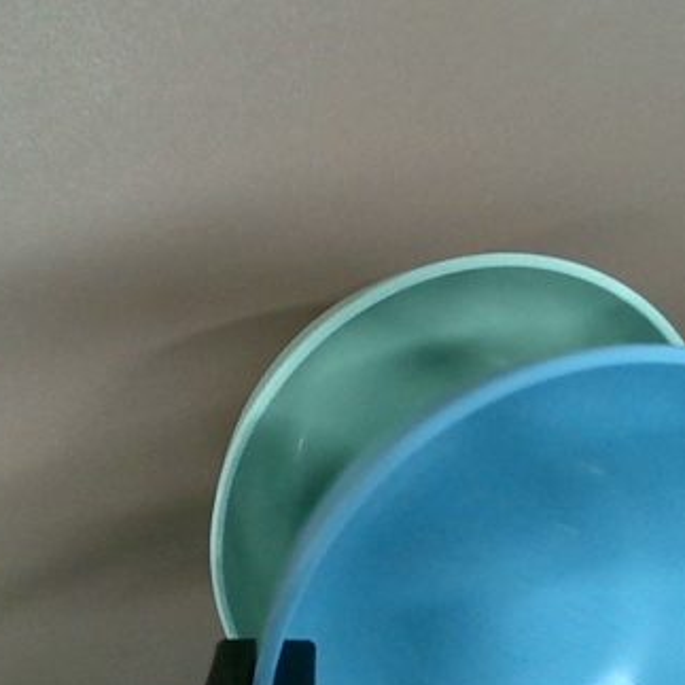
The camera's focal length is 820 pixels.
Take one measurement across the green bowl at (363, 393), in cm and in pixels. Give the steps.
True size ≈ 10.9 cm
Edges: (210, 531), (590, 269)
Size in pixels = √((590 - 210)² + (531 - 269)²) = 462 px
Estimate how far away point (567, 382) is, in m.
0.150
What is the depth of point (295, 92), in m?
0.216
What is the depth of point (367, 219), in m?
0.230
